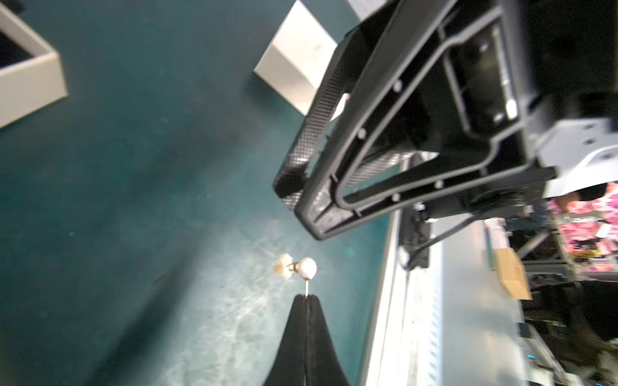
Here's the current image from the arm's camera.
the point at (175, 187) camera distance (millimetres) = 140
Distance (the point at (286, 341), the point at (524, 213)) (millimetres) = 321
the point at (268, 248) distance from viewpoint (millimetres) = 169
depth reading for the point at (173, 46) (millimetres) = 164
